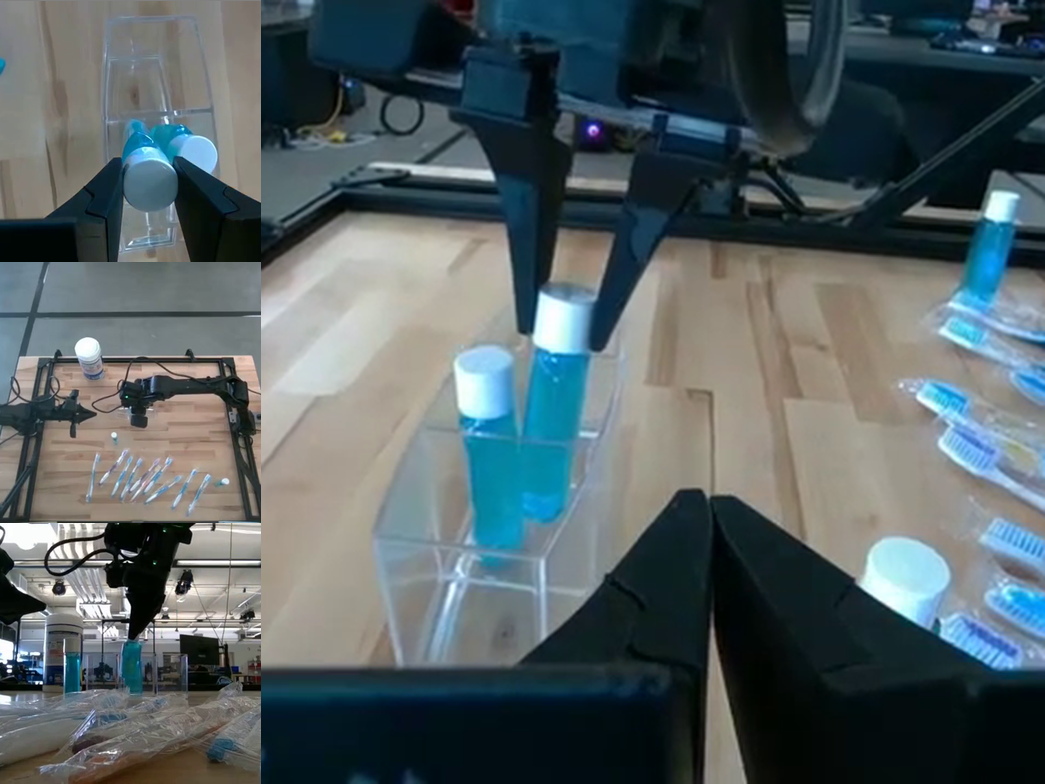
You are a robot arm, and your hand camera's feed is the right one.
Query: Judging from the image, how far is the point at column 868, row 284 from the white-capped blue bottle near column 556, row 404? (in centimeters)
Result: 44.4cm
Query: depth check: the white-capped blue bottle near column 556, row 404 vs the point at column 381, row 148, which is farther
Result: the point at column 381, row 148
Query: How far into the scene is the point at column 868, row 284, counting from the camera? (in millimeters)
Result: 632mm
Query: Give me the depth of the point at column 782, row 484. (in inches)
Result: 15.0in
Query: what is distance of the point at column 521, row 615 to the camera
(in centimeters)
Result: 29.4cm
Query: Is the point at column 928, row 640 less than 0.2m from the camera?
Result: yes
